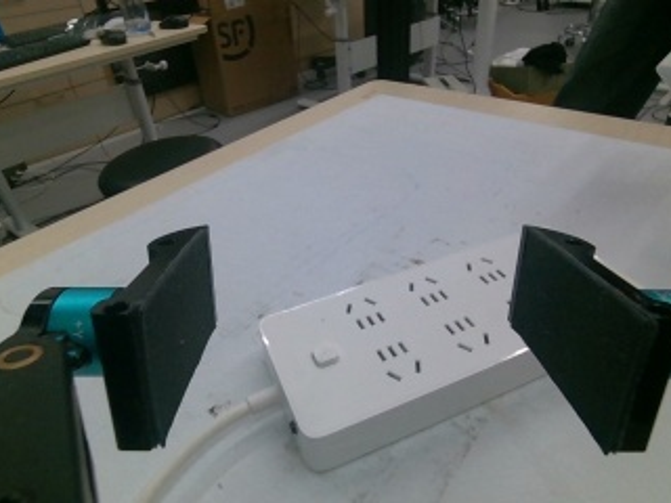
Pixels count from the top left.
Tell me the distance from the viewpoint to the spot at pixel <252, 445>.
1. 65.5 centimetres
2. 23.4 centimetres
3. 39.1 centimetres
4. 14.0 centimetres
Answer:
2
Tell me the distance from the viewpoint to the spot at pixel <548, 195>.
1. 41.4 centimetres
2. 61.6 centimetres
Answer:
1
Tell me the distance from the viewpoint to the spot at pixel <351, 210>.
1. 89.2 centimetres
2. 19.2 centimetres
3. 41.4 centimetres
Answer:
3
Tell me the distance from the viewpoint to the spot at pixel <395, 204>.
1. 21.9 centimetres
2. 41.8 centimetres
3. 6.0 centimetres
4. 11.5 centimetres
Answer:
2
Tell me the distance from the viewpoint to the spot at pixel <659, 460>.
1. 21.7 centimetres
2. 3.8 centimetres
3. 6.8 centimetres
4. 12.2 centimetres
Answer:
1
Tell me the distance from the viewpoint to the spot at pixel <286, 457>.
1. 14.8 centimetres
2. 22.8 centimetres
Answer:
2
